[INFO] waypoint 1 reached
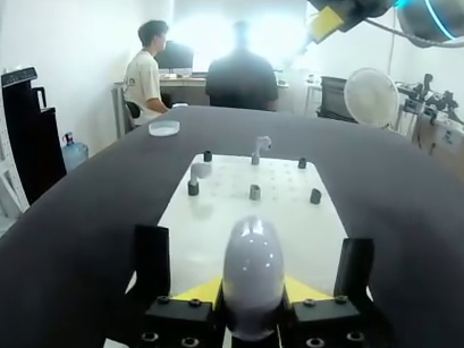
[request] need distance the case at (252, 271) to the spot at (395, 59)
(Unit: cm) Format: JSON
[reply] {"result_cm": 303.3}
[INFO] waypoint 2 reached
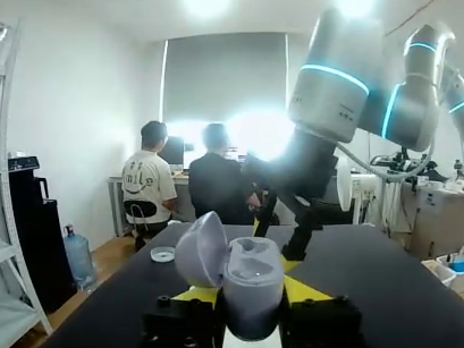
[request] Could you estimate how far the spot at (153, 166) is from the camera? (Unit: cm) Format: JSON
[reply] {"result_cm": 169.2}
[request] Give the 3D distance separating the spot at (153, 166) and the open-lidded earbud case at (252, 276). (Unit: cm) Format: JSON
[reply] {"result_cm": 171.1}
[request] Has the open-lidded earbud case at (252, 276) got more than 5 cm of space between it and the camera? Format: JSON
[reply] {"result": true}
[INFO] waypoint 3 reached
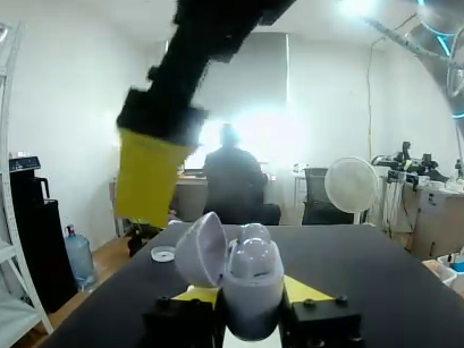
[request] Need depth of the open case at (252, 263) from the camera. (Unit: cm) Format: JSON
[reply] {"result_cm": 8.7}
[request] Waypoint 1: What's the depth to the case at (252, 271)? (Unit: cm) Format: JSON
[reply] {"result_cm": 7.7}
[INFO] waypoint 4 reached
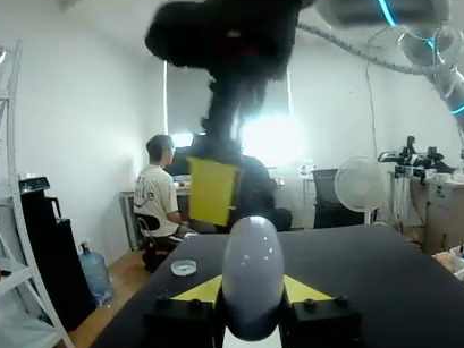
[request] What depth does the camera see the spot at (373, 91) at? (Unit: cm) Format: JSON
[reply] {"result_cm": 246.8}
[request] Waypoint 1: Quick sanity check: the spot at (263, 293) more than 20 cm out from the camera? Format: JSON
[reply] {"result": false}
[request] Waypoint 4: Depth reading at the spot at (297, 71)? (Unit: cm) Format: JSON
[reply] {"result_cm": 264.4}
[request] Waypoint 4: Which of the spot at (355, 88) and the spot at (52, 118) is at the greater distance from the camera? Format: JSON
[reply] {"result": "spot at (355, 88)"}
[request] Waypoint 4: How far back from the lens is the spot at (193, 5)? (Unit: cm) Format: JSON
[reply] {"result_cm": 13.2}
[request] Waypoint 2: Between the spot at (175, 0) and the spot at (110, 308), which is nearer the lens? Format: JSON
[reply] {"result": "spot at (110, 308)"}
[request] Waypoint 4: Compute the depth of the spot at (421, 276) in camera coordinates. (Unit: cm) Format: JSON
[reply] {"result_cm": 33.2}
